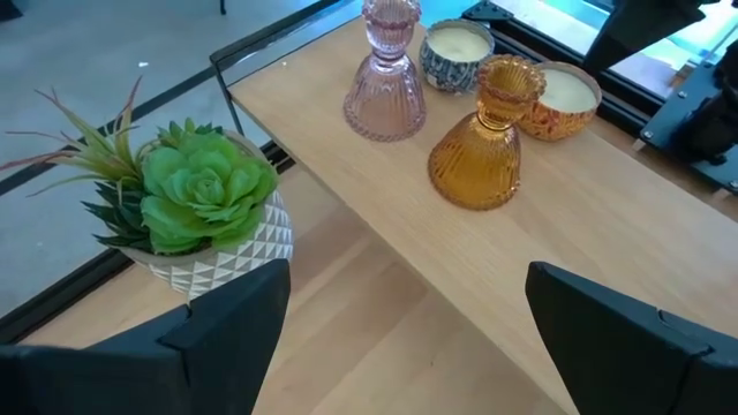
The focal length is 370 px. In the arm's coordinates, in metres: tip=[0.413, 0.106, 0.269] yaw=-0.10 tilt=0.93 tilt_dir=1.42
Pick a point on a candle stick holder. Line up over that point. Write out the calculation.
Candle stick holder: pixel (475, 156)
Spot straight below the gripper: (365, 397)
Gap right in the image ~ 0.065 m
Gap up in the image ~ 0.126 m
Image right, in the arm's axes = (cos(yaw), sin(yaw)) = (cos(-0.10), sin(-0.10)) = (0.995, -0.100)
Image up, in the arm's axes = (-sin(yaw), cos(yaw)) = (0.100, 0.995)
Move = gap right * image right + gap up * image up = 0.065 * (0.995, -0.100) + 0.126 * (0.100, 0.995) = (0.077, 0.119) m
Target = tip + move = (0.413, 0.106) + (0.077, 0.119) = (0.490, 0.225) m
Distance to move = sqrt(0.077**2 + 0.119**2) = 0.142 m
Lined up already (within 0.02 m)? 0.142 >= 0.02, so no
